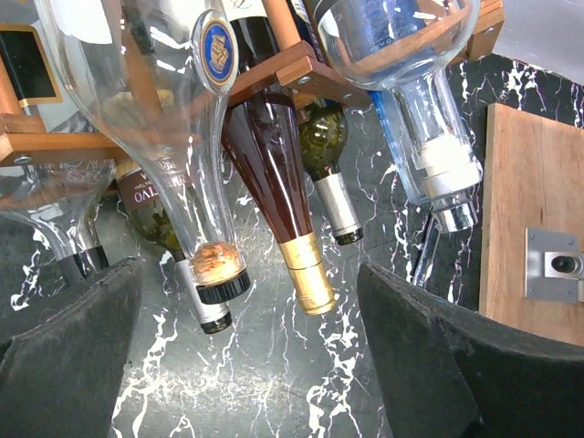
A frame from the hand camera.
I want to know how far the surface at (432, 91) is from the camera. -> 25 cm
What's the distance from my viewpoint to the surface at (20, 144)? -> 16 cm
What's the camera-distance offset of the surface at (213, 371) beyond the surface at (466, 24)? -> 18 cm
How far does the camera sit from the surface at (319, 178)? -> 38 cm
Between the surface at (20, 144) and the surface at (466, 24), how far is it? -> 24 cm
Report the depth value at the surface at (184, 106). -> 18 cm
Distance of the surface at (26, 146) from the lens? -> 16 cm
